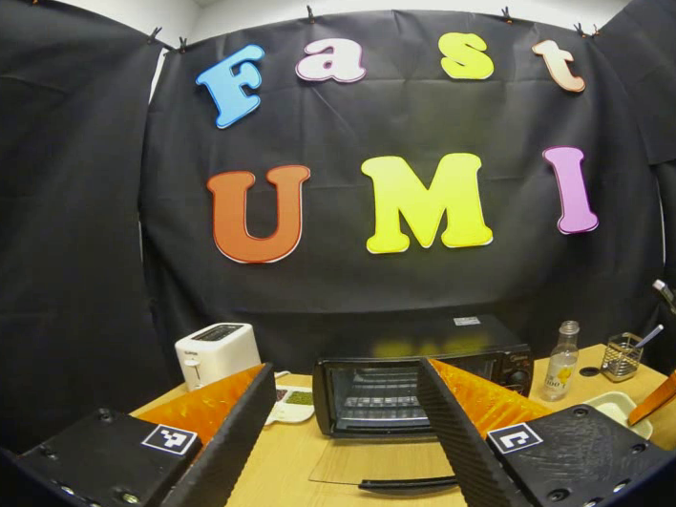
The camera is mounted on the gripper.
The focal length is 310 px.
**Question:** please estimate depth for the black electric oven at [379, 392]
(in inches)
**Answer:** Roughly 20.0 inches from the viewpoint.

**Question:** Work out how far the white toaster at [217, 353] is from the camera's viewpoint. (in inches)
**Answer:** Roughly 20.8 inches.

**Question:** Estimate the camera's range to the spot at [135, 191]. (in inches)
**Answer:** Close to 27.7 inches.

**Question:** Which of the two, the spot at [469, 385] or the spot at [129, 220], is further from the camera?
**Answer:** The more distant is the spot at [129, 220].

